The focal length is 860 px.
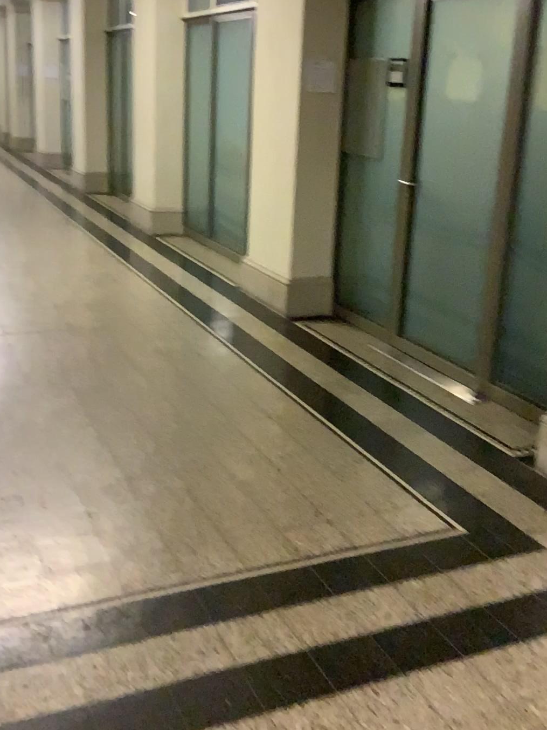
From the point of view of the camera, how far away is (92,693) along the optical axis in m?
2.31

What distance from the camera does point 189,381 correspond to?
473 centimetres

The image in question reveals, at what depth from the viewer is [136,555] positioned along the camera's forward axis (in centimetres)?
296

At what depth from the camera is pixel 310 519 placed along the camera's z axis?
3.22 meters

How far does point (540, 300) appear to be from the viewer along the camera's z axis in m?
4.18

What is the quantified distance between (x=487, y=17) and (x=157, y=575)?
314 centimetres

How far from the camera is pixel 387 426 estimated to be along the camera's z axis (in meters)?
4.18

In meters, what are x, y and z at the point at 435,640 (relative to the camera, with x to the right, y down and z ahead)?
(0.47, 0.79, 2.54)

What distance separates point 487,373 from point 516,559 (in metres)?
1.69

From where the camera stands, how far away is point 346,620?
2626 millimetres

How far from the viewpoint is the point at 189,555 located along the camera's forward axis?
9.73 ft

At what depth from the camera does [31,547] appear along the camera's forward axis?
117 inches

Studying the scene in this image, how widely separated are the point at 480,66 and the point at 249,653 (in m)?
3.18

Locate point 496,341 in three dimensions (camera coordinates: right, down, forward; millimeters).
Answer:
(1158, -123, 4466)

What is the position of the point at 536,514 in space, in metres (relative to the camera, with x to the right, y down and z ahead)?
(1.00, 0.57, 3.32)
